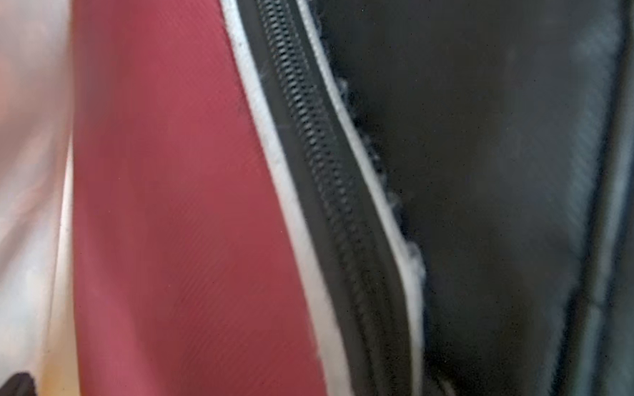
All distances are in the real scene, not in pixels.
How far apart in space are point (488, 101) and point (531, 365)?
0.042 metres

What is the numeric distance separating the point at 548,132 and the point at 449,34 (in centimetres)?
2.1

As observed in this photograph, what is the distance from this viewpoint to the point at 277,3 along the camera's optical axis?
90mm

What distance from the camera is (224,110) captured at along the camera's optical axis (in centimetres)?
9.1

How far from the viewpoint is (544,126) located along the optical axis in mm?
78

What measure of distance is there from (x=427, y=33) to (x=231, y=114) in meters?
0.038

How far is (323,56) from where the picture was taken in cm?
9.5

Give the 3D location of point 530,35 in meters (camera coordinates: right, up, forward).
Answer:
(0.031, 0.023, 0.076)

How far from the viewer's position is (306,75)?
8.9 centimetres

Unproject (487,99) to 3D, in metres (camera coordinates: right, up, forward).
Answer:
(0.026, 0.015, 0.082)

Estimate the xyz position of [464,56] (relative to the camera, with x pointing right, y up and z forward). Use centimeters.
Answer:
(2.4, 2.2, 8.3)

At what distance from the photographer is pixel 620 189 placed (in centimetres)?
7.7

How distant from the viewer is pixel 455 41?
0.276 feet

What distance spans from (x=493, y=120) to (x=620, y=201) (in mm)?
19

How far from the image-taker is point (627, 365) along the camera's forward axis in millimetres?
89

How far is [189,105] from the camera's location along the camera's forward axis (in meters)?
0.097
